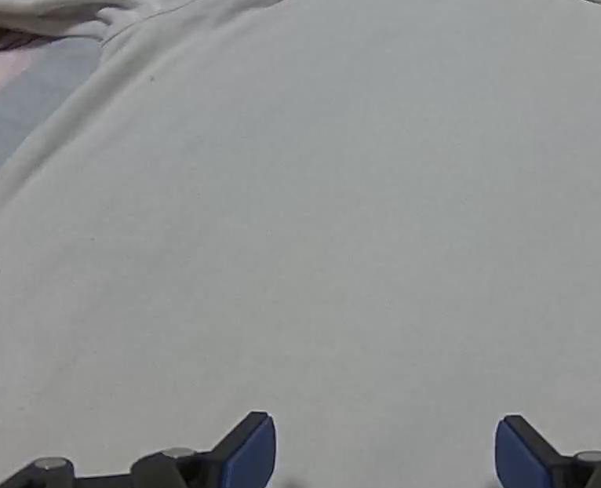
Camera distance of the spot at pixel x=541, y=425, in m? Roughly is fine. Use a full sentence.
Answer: The camera sees the spot at pixel x=541, y=425 at a depth of 0.17 m.
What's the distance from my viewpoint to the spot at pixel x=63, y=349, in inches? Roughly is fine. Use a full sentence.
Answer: Measured from the camera, the spot at pixel x=63, y=349 is 9 in away.
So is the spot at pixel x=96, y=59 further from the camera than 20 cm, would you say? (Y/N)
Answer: Y
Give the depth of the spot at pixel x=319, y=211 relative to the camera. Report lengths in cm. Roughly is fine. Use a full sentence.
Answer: The z-distance from the camera to the spot at pixel x=319, y=211 is 24 cm.
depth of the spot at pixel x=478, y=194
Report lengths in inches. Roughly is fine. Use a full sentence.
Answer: Measured from the camera, the spot at pixel x=478, y=194 is 9 in away.
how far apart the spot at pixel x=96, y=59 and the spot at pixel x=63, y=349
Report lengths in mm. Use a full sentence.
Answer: The straight-line distance between the spot at pixel x=96, y=59 and the spot at pixel x=63, y=349 is 189 mm.
